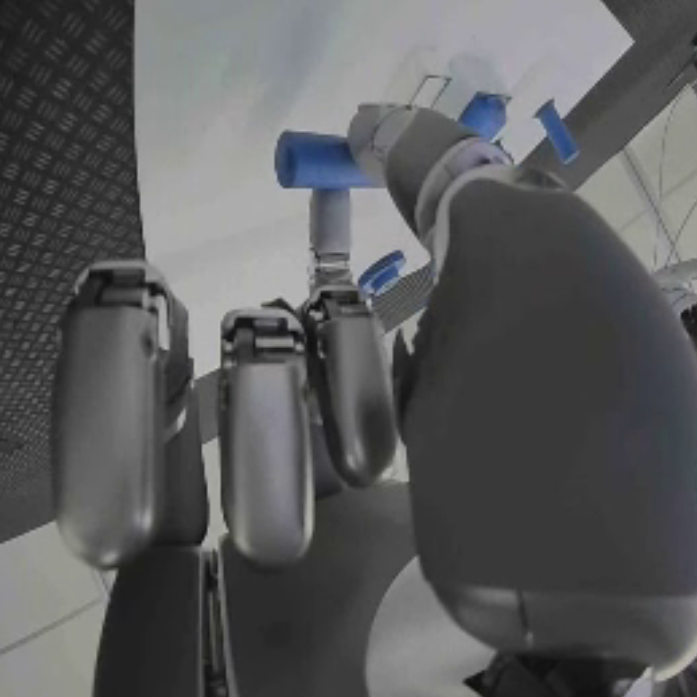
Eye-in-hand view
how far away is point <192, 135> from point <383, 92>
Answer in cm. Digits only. 8.7
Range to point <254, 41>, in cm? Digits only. 9.6
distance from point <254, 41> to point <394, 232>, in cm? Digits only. 24.8
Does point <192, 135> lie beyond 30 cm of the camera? No.
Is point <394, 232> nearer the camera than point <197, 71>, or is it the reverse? point <197, 71>
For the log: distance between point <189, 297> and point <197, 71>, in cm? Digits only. 13.4
